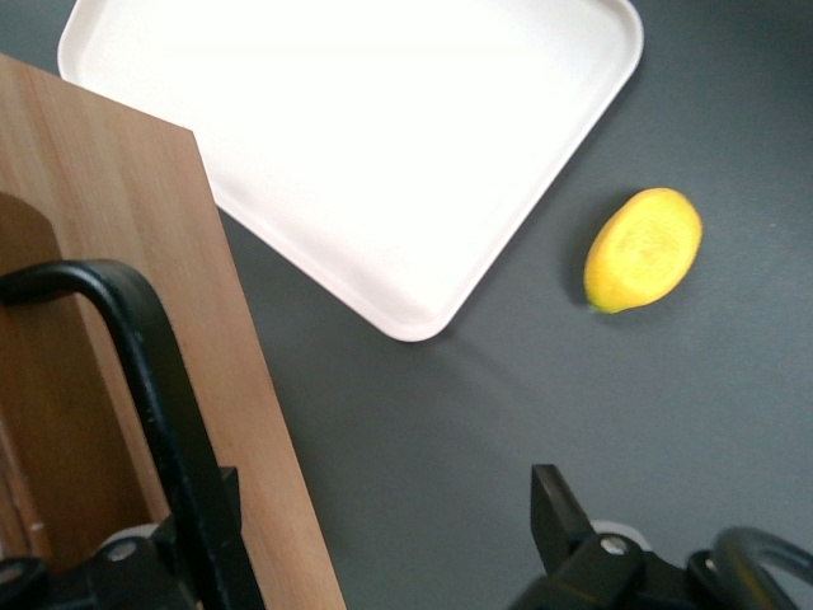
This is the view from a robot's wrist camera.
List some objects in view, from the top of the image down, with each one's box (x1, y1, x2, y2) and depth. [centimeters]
- white tray: [58, 0, 643, 341], 35.0 cm
- yellow lemon: [584, 188, 702, 313], 29.0 cm

